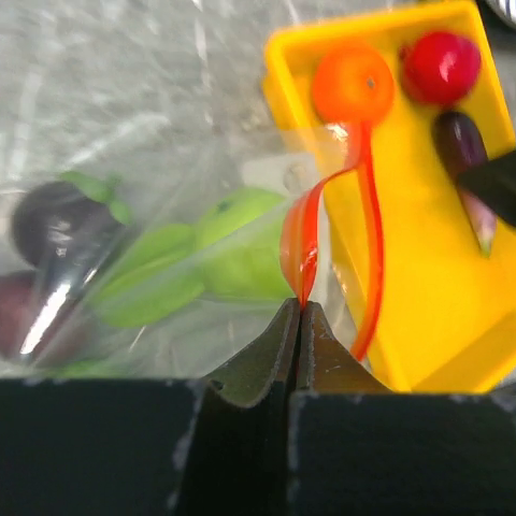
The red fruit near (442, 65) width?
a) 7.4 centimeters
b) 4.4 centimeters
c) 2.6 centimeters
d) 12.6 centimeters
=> a)
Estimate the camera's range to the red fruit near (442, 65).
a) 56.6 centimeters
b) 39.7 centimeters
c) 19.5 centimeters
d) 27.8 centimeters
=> b)
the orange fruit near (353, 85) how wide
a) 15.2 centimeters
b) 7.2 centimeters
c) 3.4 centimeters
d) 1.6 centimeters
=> b)
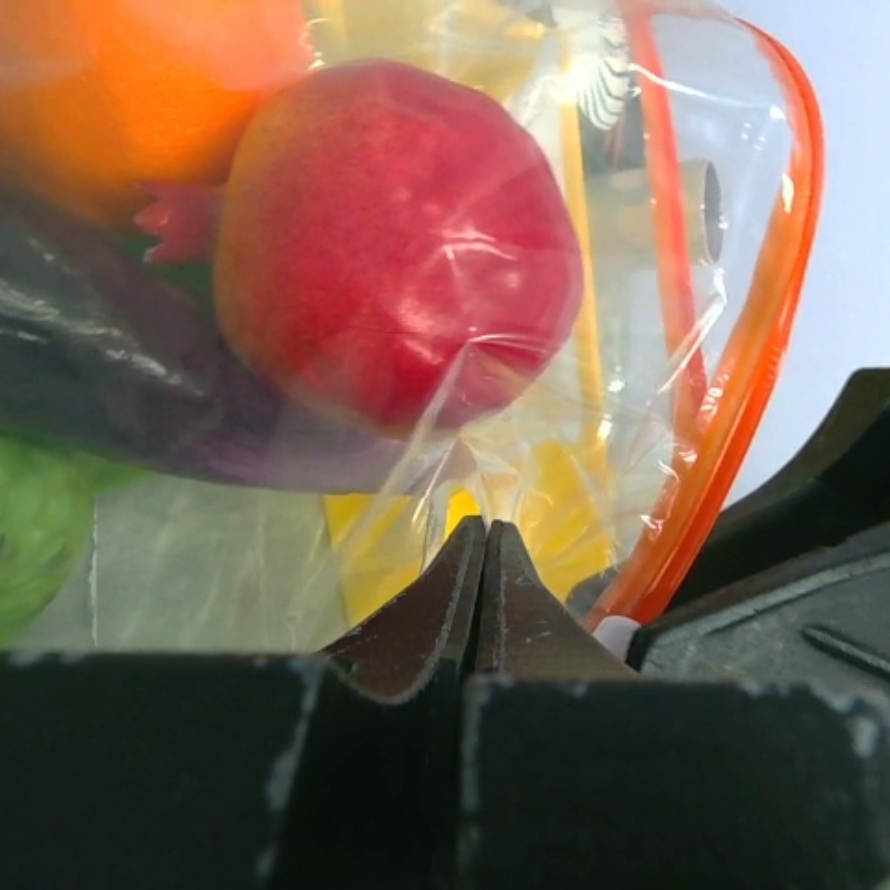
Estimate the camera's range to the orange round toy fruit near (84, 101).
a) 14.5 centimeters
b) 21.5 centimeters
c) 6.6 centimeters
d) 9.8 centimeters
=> a)
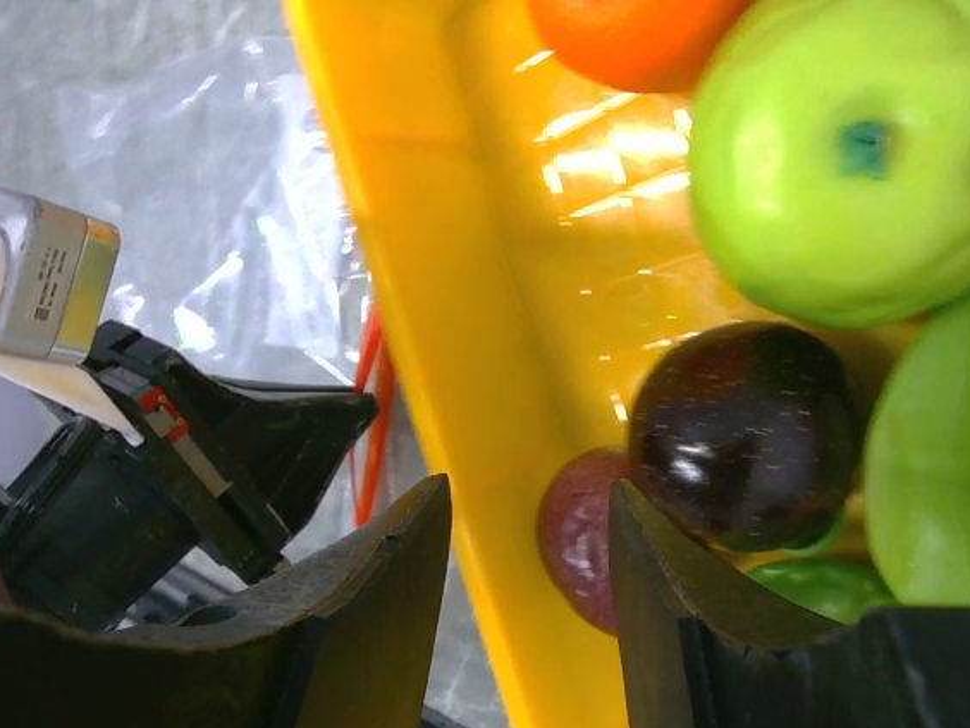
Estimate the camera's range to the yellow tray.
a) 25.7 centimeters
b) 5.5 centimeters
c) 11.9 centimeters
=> a)
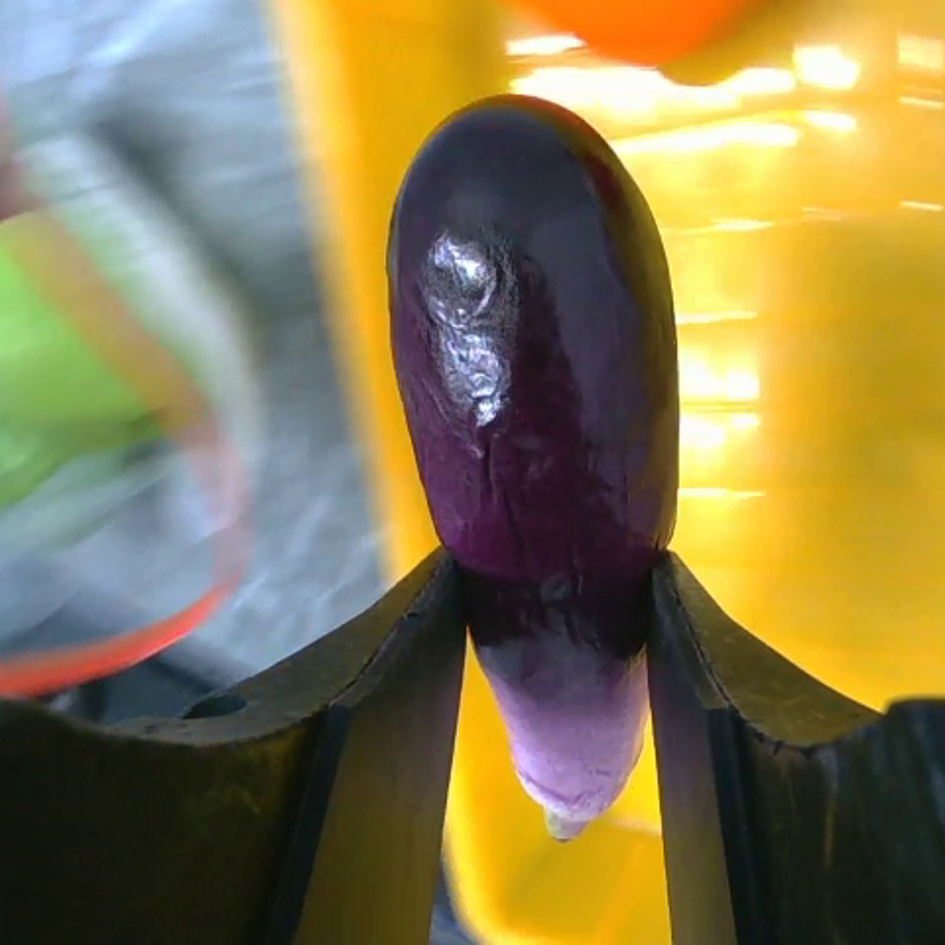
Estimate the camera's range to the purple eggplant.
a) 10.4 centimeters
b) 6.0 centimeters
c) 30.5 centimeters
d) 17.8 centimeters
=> a)
